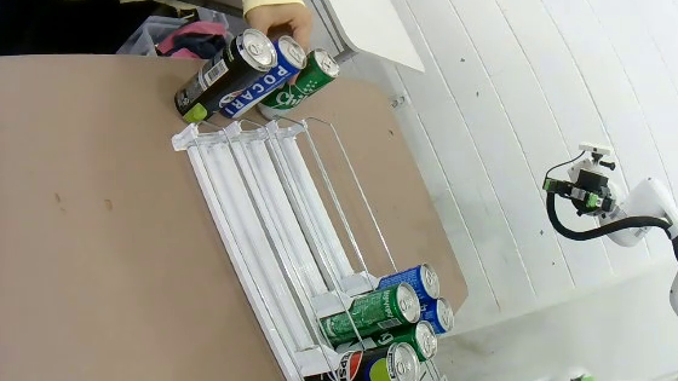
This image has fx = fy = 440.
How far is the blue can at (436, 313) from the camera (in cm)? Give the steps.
Actual span ≈ 4.5 cm
Edges: (432, 301), (442, 332)
Span in the image = √((442 − 432)² + (332 − 301)²) = 33 px
Depth = focal length × actual span / span in the image = 440 × 4.5 / 33 = 60.0 cm
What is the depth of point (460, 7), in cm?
174.5
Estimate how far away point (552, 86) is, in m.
1.69
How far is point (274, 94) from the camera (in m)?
0.60
